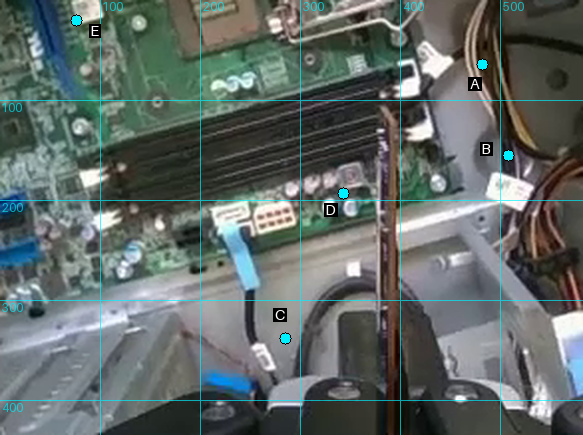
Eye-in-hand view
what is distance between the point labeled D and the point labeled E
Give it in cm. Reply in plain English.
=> Straight line: 15.0 centimetres.
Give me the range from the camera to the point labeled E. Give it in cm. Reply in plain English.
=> Depth: 36.5 centimetres.
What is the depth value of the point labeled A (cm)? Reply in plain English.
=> Approximately 36.3 centimetres.
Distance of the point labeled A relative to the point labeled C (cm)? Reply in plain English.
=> Around 16.8 centimetres.
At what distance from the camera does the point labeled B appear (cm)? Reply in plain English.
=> Roughly 36.7 centimetres.
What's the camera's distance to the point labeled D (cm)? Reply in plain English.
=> Close to 37.6 centimetres.
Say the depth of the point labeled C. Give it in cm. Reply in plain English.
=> It's 40.8 centimetres away.
